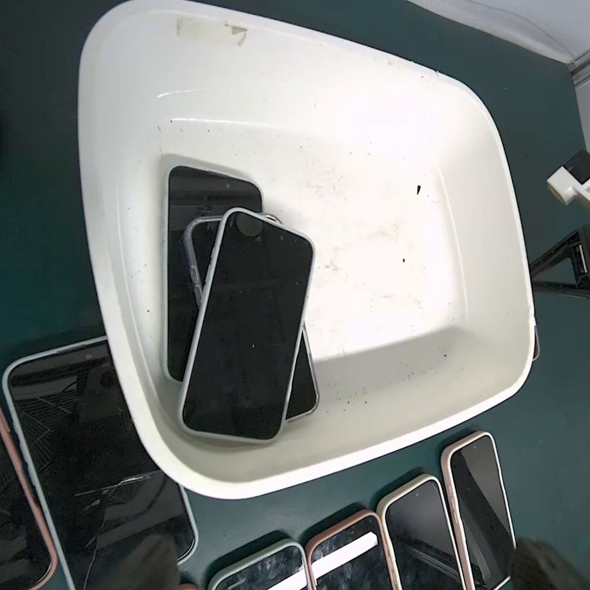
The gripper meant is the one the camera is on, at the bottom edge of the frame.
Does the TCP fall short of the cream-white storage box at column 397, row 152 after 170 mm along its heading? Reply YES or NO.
YES
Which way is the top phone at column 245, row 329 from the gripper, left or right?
Left, that's it.
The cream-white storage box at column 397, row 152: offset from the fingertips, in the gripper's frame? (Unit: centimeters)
Move the gripper 5.3 cm to the right, 6.7 cm up and 37.8 cm forward.
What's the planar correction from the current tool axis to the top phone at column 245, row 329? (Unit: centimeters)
To center the top phone at column 245, row 329 on the tool axis, the gripper moves 6.7 cm to the left and 2.5 cm down.
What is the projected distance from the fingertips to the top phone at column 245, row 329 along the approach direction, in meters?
It's 0.176 m.
